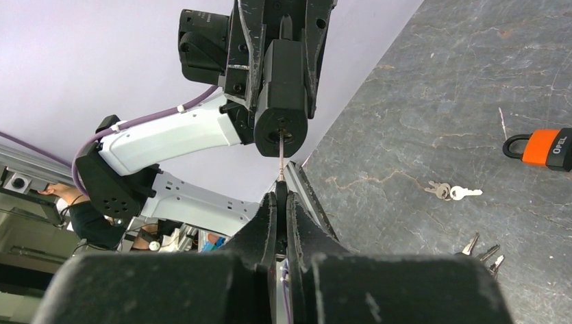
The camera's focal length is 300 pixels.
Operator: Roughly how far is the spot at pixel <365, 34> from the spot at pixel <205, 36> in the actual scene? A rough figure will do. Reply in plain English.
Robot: distance from the spot at pixel <365, 34> to the spot at pixel <205, 36> is roughly 0.56 metres
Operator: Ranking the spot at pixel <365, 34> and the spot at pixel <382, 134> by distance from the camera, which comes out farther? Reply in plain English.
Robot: Out of the spot at pixel <365, 34> and the spot at pixel <382, 134>, the one further from the camera is the spot at pixel <365, 34>.
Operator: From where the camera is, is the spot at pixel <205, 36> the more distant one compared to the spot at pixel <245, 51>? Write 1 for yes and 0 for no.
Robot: 1
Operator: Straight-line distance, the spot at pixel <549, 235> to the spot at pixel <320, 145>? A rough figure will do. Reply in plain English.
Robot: In the real scene, the spot at pixel <549, 235> and the spot at pixel <320, 145> are separated by 0.51 metres, point to point.
